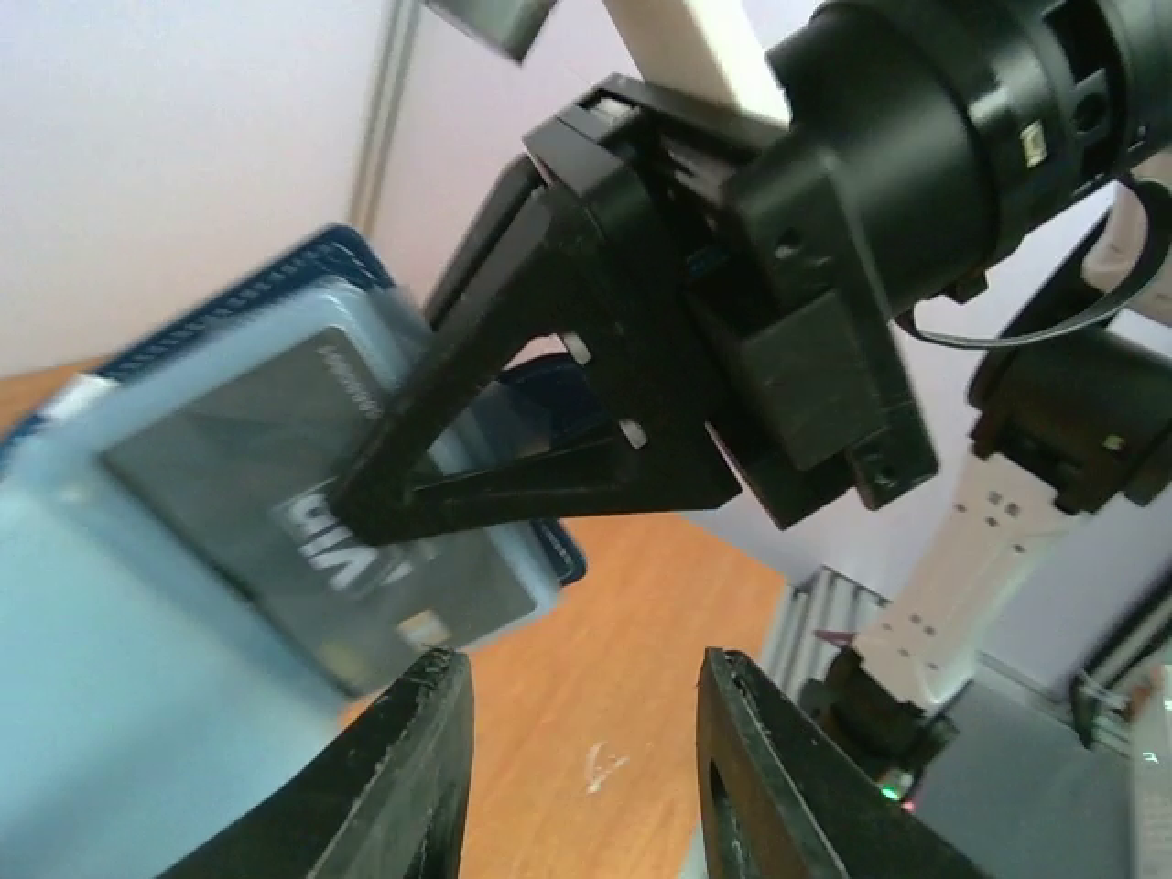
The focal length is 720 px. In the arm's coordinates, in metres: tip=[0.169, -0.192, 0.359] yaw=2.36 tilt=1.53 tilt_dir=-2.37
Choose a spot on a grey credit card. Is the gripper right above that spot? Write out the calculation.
Grey credit card: pixel (238, 466)
Where the gripper would land: below the image
Error right in the image ≈ -0.064 m
Error up in the image ≈ 0.048 m
Image right, in the arm's axes = (cos(yaw), sin(yaw)) = (cos(2.36), sin(2.36)) = (-0.710, 0.704)
Image up, in the arm's axes = (-sin(yaw), cos(yaw)) = (-0.704, -0.710)
Move = error right × image right + error up × image up = -0.064 × (-0.710, 0.704) + 0.048 × (-0.704, -0.710) = (0.012, -0.079) m
Target = tip + move = (0.169, -0.192) + (0.012, -0.079) = (0.181, -0.271) m
Distance to move = √(0.012² + (-0.079)²) = 0.080 m
Lined up (within 0.02 m)? 0.080 ≥ 0.02, so no
